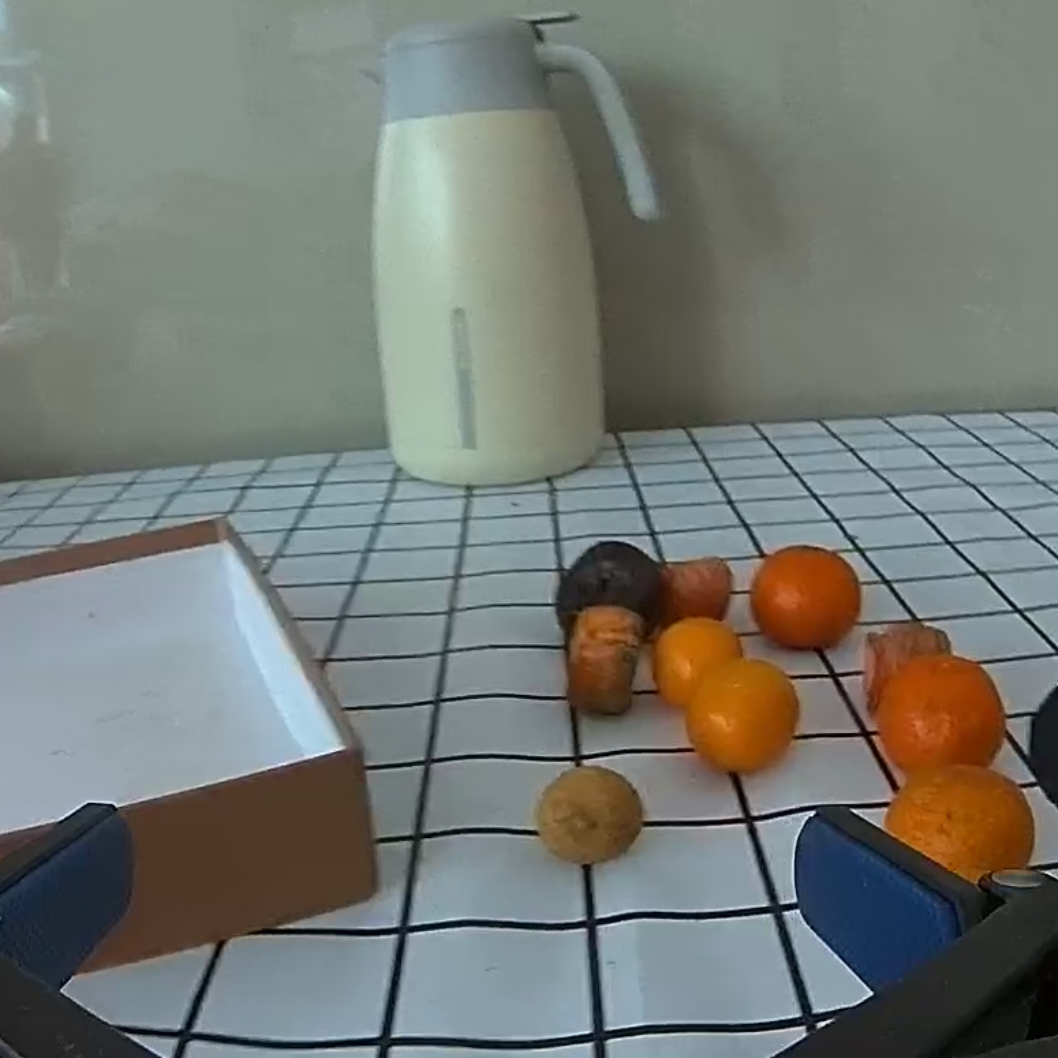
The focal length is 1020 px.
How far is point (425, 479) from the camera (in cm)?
60.9
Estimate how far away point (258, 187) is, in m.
0.67
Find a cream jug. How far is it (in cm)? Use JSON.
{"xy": [489, 296], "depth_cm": 55.5}
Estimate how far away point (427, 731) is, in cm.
34.4
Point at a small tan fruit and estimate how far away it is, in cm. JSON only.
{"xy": [589, 814], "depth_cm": 26.0}
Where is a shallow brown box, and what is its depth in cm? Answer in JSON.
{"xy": [249, 829], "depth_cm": 23.7}
